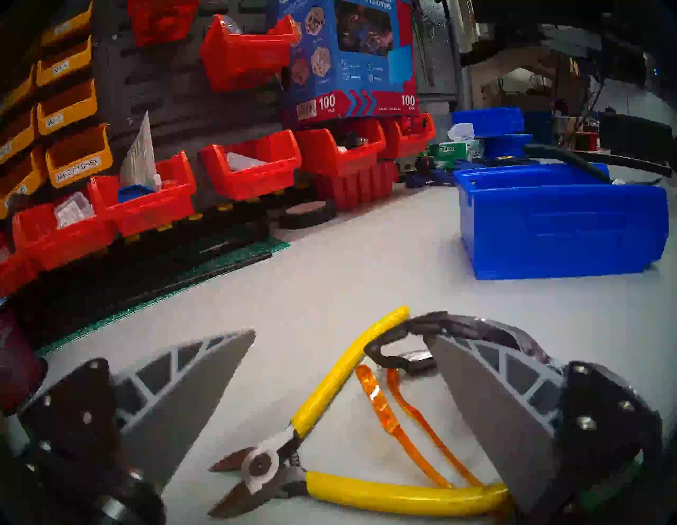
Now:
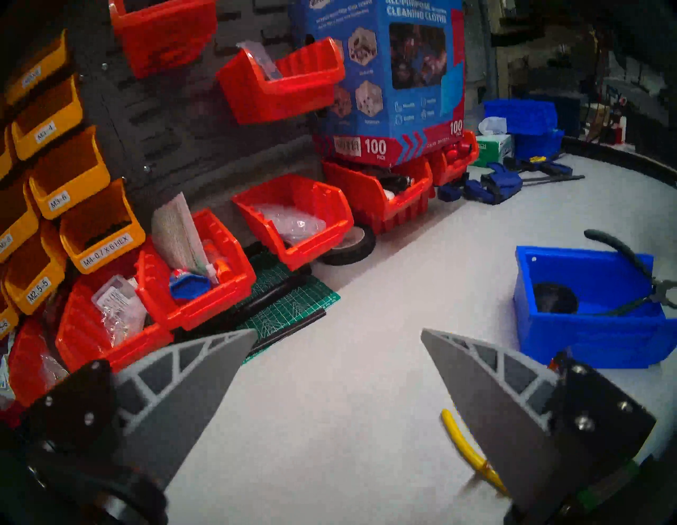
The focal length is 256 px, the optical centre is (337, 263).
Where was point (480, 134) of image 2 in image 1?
[450, 140]
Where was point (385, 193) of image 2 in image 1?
[338, 146]
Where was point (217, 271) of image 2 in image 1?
[162, 182]
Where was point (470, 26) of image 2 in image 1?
[440, 44]
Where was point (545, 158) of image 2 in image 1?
[513, 157]
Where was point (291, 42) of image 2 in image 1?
hidden
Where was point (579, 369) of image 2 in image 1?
on the gripper
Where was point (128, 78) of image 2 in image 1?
[130, 48]
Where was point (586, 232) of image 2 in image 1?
hidden
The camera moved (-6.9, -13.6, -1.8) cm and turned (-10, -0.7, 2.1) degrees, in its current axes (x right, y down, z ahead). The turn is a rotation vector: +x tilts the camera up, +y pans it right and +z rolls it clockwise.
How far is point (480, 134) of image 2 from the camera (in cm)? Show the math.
Match in image 1: (450, 140)
Lens distortion: too large to triangulate
Depth ~ 64.7 cm
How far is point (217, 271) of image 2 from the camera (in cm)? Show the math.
Match in image 1: (162, 182)
Lens distortion: too large to triangulate
Depth ~ 27.0 cm
